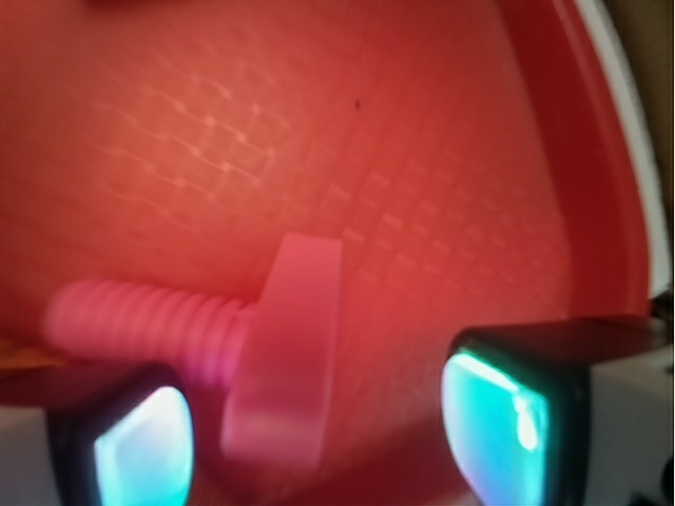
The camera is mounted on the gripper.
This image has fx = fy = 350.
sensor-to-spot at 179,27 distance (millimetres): 92
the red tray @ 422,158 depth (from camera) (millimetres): 103
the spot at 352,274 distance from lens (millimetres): 99
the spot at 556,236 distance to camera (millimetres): 102
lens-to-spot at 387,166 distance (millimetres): 102
